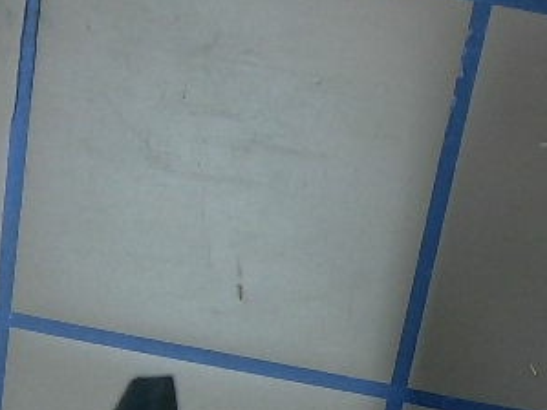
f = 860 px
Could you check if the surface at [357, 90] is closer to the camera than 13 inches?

No

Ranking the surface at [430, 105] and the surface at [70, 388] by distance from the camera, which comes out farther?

The surface at [70, 388]

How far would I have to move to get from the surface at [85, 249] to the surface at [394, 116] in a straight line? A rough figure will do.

About 8 inches

